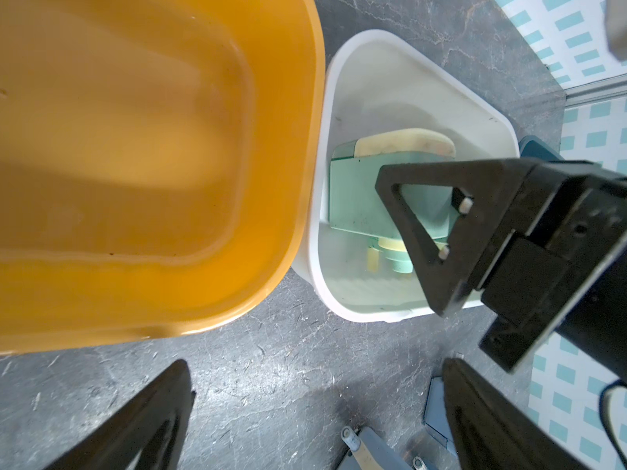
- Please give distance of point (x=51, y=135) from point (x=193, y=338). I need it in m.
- 0.125 m
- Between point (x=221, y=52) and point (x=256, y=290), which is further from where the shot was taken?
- point (x=221, y=52)
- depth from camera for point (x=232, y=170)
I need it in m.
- 0.170 m
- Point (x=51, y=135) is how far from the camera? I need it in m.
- 0.122 m
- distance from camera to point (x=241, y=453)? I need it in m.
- 0.197 m
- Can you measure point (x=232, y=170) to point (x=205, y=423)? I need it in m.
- 0.159 m
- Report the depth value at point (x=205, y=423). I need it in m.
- 0.180 m
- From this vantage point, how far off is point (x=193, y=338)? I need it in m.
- 0.170 m
